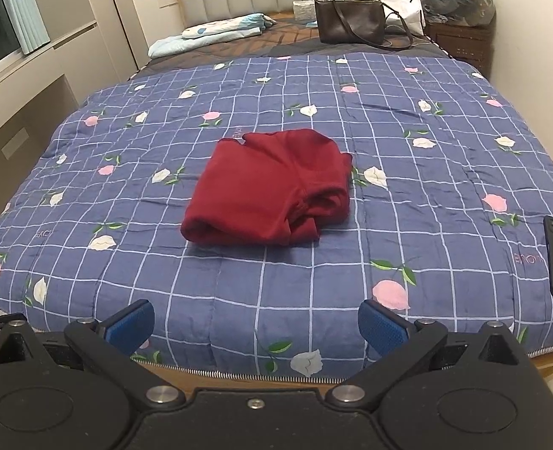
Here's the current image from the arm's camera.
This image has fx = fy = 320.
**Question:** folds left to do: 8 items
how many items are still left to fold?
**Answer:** 8 items

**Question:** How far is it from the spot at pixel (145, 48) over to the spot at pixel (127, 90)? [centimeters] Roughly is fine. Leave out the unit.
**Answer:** 156

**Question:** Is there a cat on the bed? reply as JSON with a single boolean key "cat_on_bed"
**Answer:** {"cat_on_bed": false}

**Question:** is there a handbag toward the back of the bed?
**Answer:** yes, a dark brown one

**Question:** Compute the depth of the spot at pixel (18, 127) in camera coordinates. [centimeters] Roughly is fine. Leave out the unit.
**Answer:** 154

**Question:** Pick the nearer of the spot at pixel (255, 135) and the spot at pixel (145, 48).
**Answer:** spot at pixel (255, 135)

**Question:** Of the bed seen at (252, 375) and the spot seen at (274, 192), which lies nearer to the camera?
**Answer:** bed

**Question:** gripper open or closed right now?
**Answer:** The gripper is open.

